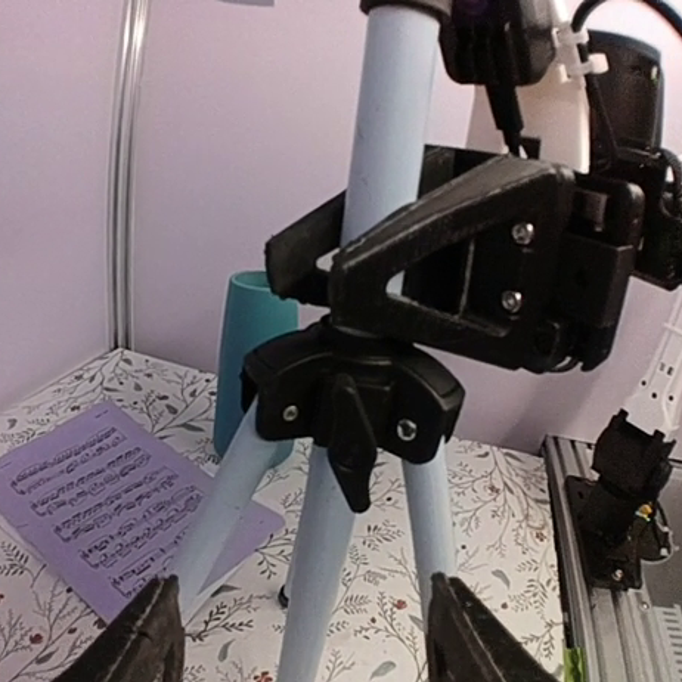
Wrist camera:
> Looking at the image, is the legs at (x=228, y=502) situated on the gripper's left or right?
left
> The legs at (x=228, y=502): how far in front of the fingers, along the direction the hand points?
approx. 1.7 in
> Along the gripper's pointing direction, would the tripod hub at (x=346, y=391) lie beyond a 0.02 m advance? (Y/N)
Y
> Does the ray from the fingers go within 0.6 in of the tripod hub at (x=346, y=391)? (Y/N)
N
